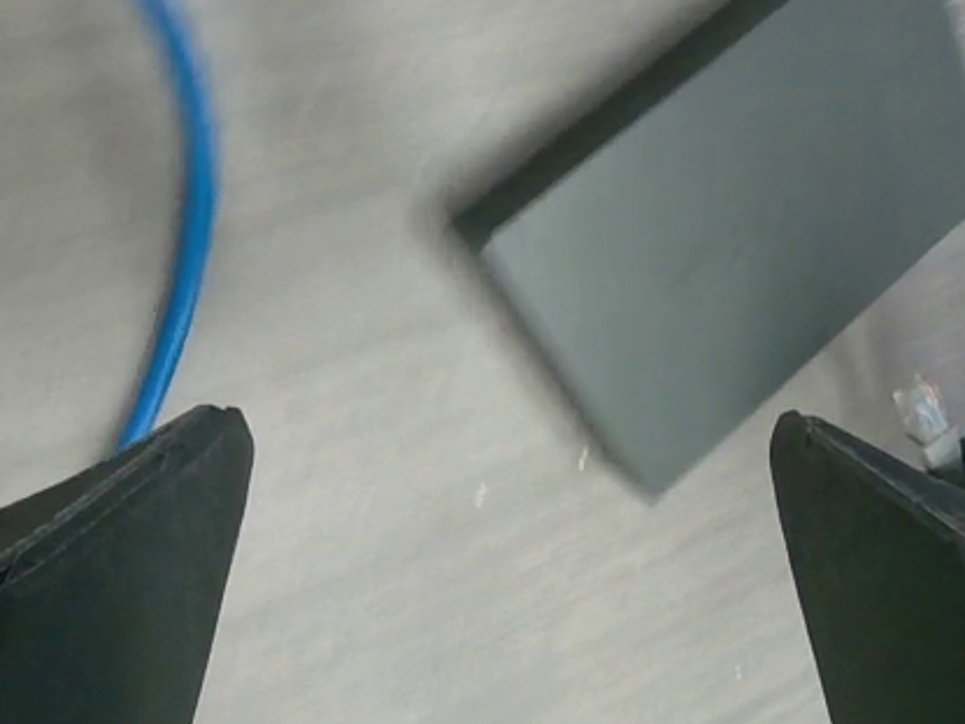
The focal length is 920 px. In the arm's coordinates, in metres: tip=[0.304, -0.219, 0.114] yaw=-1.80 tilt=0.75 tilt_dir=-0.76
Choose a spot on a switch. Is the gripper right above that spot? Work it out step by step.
Switch: pixel (738, 278)
Where the gripper would land: (347, 303)
Offset right in the image ≈ 0.105 m
Offset up in the image ≈ 0.002 m
Image right, in the arm's axes = (cos(yaw), sin(yaw)) = (cos(-1.80), sin(-1.80)) = (-0.227, -0.974)
Image up, in the arm's axes = (-sin(yaw), cos(yaw)) = (0.974, -0.227)
Move = offset right · image right + offset up · image up = 0.105 · (-0.227, -0.974) + 0.002 · (0.974, -0.227) = (-0.022, -0.103) m
Target = tip + move = (0.304, -0.219) + (-0.022, -0.103) = (0.282, -0.322) m
Length of the move = √((-0.022)² + (-0.103)²) = 0.105 m
Lined up (within 0.02 m)? 0.105 ≥ 0.02, so no
